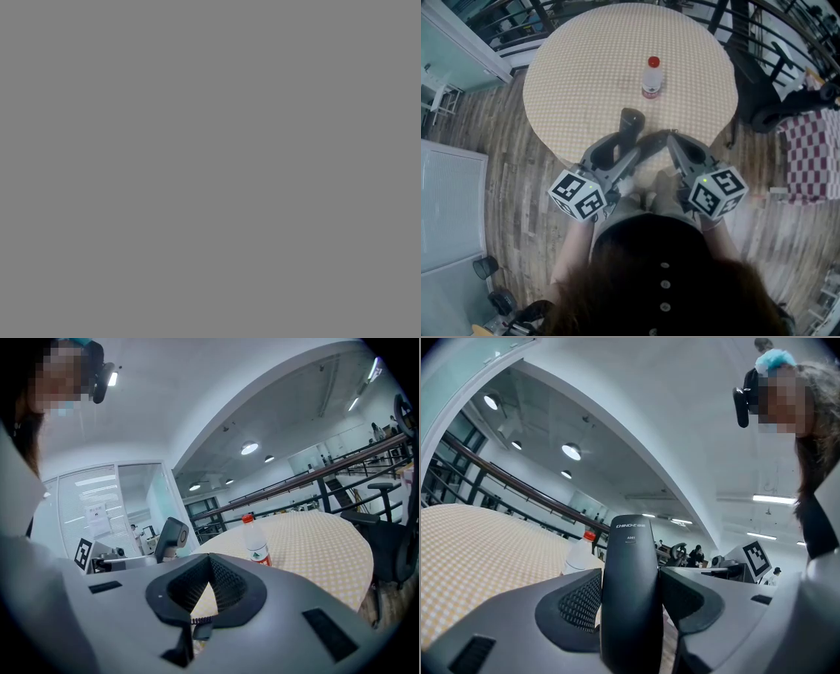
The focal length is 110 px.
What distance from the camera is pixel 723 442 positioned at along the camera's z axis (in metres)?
1.90

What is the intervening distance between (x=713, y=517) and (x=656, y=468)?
10.798 ft

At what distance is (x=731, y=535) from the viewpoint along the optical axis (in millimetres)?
4295

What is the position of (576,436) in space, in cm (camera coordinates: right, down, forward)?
(-173.5, -230.3, 314.7)

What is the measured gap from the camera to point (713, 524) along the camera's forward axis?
3.56 meters

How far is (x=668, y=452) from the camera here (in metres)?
1.83

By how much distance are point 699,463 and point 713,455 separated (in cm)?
42.5

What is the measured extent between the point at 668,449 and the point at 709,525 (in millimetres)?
2859

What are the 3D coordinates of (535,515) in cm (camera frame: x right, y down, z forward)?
(-483.4, 45.0, 471.7)

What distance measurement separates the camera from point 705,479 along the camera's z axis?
2880 mm

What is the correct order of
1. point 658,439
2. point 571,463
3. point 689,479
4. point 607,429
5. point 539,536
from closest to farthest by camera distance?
point 539,536 → point 658,439 → point 689,479 → point 607,429 → point 571,463

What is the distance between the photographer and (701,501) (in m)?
2.74

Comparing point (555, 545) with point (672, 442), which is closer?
point (555, 545)

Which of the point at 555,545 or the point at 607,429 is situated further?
the point at 607,429

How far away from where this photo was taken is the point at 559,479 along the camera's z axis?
5.22m

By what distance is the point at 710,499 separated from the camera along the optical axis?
3.28 m

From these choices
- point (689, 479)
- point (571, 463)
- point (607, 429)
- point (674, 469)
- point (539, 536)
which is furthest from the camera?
point (571, 463)

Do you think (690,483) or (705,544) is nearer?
(690,483)

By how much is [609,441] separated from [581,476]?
2.91 metres

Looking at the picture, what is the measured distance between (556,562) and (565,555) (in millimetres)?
134

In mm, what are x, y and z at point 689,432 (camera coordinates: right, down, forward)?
(1267, -1601, 2050)

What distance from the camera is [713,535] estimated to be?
3.58 metres

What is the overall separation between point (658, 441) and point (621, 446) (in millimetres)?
1754
